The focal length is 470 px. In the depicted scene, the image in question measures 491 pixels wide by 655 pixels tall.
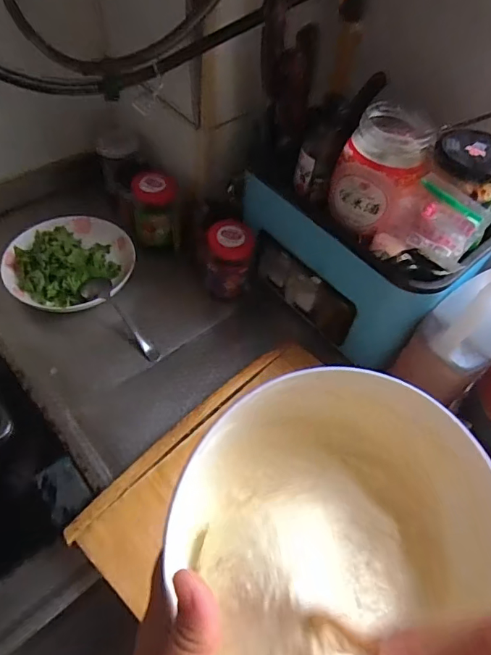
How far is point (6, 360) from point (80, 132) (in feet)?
1.336

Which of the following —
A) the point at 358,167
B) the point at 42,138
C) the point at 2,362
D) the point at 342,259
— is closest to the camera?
the point at 358,167

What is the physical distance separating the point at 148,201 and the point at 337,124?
1.035ft

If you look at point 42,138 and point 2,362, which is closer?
point 2,362

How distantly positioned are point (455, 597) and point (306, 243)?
1.469 ft

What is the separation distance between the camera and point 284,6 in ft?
1.601

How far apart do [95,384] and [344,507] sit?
44.0cm

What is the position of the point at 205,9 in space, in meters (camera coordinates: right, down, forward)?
(-0.047, -0.370, 0.546)

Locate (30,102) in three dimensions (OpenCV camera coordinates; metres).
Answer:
(-0.339, -0.355, 0.741)

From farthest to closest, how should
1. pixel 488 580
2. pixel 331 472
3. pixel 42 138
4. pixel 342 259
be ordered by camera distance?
pixel 42 138
pixel 342 259
pixel 331 472
pixel 488 580

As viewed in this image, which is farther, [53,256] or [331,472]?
[53,256]

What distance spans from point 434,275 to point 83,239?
1.766ft

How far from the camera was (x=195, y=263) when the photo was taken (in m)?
0.752

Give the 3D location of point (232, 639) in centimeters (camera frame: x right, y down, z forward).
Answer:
(-0.6, 14.5, 21.8)

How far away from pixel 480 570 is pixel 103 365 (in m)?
0.520

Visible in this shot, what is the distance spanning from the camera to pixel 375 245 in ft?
1.839

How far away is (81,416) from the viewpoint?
59.7 cm

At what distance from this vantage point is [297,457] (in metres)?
0.292

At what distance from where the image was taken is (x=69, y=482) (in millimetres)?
536

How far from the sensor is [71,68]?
24.61 inches

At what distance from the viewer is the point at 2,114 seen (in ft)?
2.417

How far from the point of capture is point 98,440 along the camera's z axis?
575 mm

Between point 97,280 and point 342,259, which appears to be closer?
point 342,259
